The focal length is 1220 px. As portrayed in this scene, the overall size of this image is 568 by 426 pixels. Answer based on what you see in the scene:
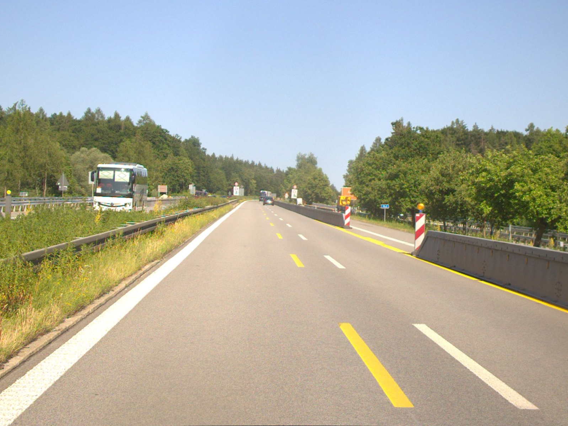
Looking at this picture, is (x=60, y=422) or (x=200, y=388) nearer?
(x=60, y=422)

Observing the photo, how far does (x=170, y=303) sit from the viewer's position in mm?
17418

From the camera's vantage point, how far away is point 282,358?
11.8 meters

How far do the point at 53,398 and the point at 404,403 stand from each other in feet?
8.79

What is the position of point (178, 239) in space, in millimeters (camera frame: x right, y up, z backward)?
(-2848, -713, -32756)

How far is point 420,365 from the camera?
11375 millimetres

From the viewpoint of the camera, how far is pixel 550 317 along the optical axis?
1630 cm

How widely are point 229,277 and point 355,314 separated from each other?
735 centimetres

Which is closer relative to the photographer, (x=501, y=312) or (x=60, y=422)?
(x=60, y=422)

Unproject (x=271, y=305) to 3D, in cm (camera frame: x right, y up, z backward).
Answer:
(-18, -132, -1759)

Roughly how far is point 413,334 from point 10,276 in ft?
15.2

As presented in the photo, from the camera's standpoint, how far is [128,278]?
63.1ft

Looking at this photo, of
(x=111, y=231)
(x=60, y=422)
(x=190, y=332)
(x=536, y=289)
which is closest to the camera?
(x=60, y=422)

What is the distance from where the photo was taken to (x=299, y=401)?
932cm

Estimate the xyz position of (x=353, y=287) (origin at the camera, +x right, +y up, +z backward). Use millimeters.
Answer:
(1213, -1300, -21285)

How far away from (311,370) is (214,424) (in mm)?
2657

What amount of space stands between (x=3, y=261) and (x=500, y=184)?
3908 centimetres

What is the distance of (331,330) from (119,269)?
5.94 meters

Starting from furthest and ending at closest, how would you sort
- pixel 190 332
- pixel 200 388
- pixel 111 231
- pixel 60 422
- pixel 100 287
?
pixel 111 231, pixel 100 287, pixel 190 332, pixel 200 388, pixel 60 422

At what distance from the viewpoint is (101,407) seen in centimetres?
887

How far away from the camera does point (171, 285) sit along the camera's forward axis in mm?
20631

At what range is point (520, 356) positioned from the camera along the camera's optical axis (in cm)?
1219

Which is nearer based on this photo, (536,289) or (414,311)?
(414,311)
